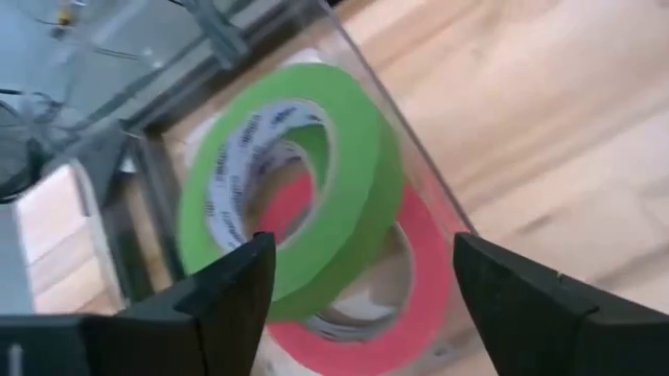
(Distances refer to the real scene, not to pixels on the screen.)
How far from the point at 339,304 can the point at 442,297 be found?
0.07 m

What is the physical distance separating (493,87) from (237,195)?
0.551ft

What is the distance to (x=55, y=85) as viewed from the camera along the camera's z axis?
67.12 inches

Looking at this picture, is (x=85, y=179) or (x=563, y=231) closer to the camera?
(x=563, y=231)

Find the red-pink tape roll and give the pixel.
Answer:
(402, 282)

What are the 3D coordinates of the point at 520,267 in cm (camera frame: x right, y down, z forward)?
(4.3, 1.8, 7.8)

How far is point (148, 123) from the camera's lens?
28.1 cm

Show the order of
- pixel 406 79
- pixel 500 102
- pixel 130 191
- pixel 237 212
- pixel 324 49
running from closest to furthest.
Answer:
pixel 237 212
pixel 500 102
pixel 406 79
pixel 324 49
pixel 130 191

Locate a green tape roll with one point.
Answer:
(304, 182)

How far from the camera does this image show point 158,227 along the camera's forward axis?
25.5cm

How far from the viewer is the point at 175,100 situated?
27.6 cm

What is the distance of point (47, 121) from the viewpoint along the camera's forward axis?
1673mm

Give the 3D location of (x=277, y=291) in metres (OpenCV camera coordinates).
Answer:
(-0.025, 0.042, 0.142)

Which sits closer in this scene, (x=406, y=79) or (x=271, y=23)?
(x=406, y=79)

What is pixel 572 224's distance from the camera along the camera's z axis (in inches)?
7.31

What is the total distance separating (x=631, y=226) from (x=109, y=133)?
1.222 feet

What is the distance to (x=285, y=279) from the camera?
5.57 inches

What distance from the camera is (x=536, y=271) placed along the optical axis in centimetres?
7.6

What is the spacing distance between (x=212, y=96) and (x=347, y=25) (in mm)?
122
